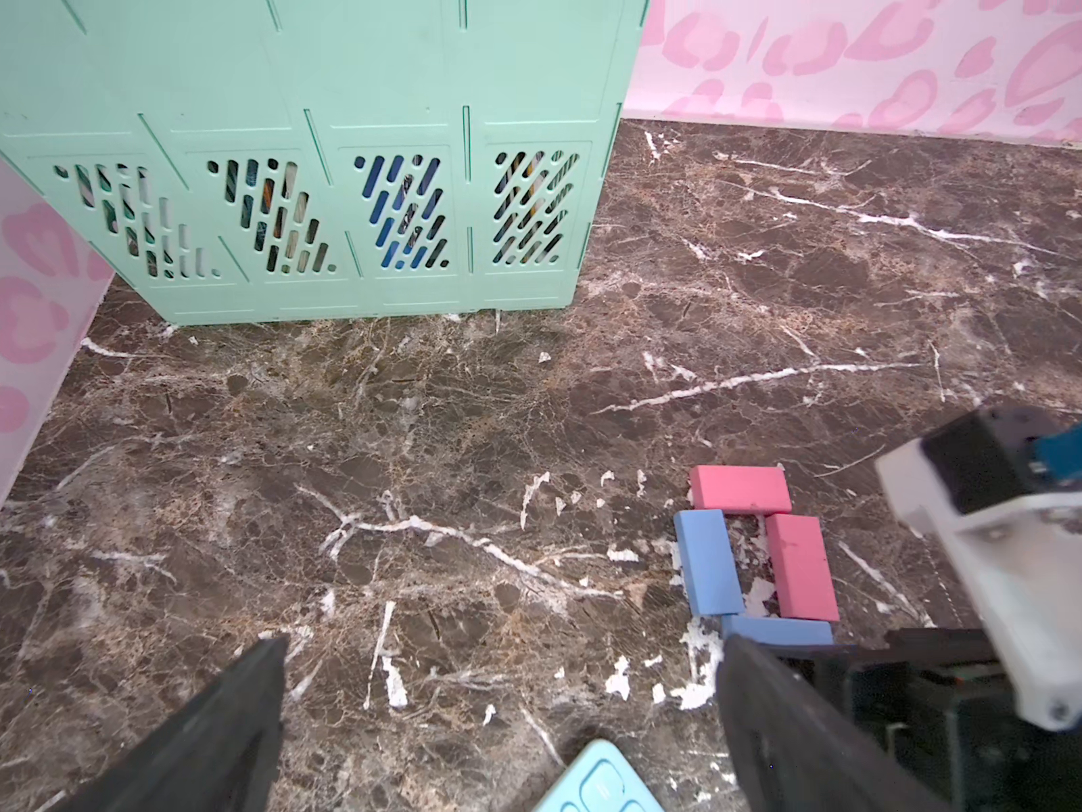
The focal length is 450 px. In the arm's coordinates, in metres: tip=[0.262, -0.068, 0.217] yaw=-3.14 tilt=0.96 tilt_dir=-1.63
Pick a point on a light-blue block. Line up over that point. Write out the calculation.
Light-blue block: at (599, 785)
Going straight down, the gripper lands at: (473, 661)
Gap right in the image ≈ 0.068 m
Gap up in the image ≈ -0.054 m
Image right, in the arm's axes = (cos(yaw), sin(yaw)) = (cos(-3.14), sin(-3.14)) = (-1.000, -0.002)
Image up, in the arm's axes = (-sin(yaw), cos(yaw)) = (0.002, -1.000)
Move = gap right · image right + gap up · image up = 0.068 · (-1.000, -0.002) + (-0.054) · (0.002, -1.000) = (-0.068, 0.054) m
New position = tip + move = (0.262, -0.068) + (-0.068, 0.054) = (0.194, -0.014) m
Length of the move = √((-0.068)² + 0.054²) = 0.087 m
Lined up before the move (within 0.02 m)? 0.087 ≥ 0.02, so no
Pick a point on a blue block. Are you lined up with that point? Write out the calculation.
Blue block: at (712, 582)
Going straight down, the gripper lands at: (473, 661)
Gap right in the image ≈ 0.148 m
Gap up in the image ≈ 0.042 m
Image right, in the arm's axes = (cos(yaw), sin(yaw)) = (cos(-3.14), sin(-3.14)) = (-1.000, -0.002)
Image up, in the arm's axes = (-sin(yaw), cos(yaw)) = (0.002, -1.000)
Move = gap right · image right + gap up · image up = 0.148 · (-1.000, -0.002) + 0.042 · (0.002, -1.000) = (-0.148, -0.042) m
New position = tip + move = (0.262, -0.068) + (-0.148, -0.042) = (0.114, -0.110) m
Length of the move = √((-0.148)² + (-0.042)²) = 0.154 m
Lined up (within 0.02 m)? 0.154 ≥ 0.02, so no
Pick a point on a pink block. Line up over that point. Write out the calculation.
Pink block: at (802, 573)
Going straight down, the gripper lands at: (473, 661)
Gap right in the image ≈ 0.207 m
Gap up in the image ≈ 0.047 m
Image right, in the arm's axes = (cos(yaw), sin(yaw)) = (cos(-3.14), sin(-3.14)) = (-1.000, -0.002)
Image up, in the arm's axes = (-sin(yaw), cos(yaw)) = (0.002, -1.000)
Move = gap right · image right + gap up · image up = 0.207 · (-1.000, -0.002) + 0.047 · (0.002, -1.000) = (-0.207, -0.047) m
New position = tip + move = (0.262, -0.068) + (-0.207, -0.047) = (0.055, -0.115) m
Length of the move = √((-0.207)² + (-0.047)²) = 0.212 m
Lined up before the move (within 0.02 m)? 0.212 ≥ 0.02, so no
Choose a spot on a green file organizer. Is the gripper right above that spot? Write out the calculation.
Green file organizer: at (297, 159)
Going straight down, the gripper lands at: (473, 661)
Gap right in the image ≈ -0.108 m
Gap up in the image ≈ 0.230 m
Image right, in the arm's axes = (cos(yaw), sin(yaw)) = (cos(-3.14), sin(-3.14)) = (-1.000, -0.002)
Image up, in the arm's axes = (-sin(yaw), cos(yaw)) = (0.002, -1.000)
Move = gap right · image right + gap up · image up = -0.108 · (-1.000, -0.002) + 0.230 · (0.002, -1.000) = (0.108, -0.230) m
New position = tip + move = (0.262, -0.068) + (0.108, -0.230) = (0.370, -0.298) m
Length of the move = √(0.108² + (-0.230)²) = 0.254 m
Lined up (within 0.02 m)? 0.254 ≥ 0.02, so no
